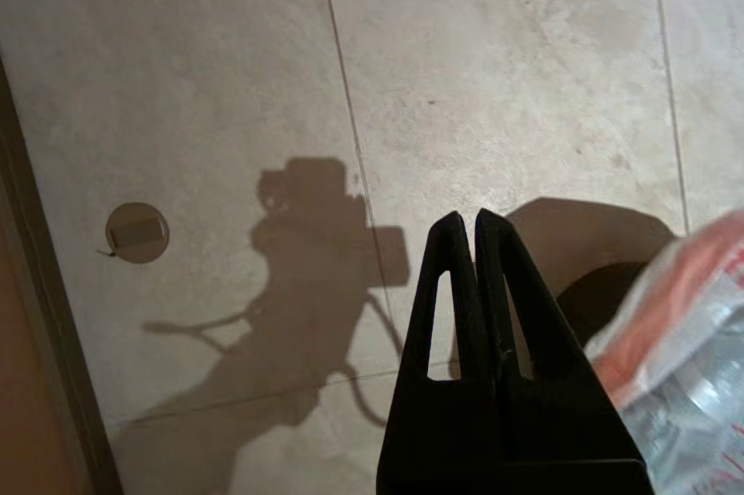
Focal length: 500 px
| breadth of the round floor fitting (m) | 0.061 |
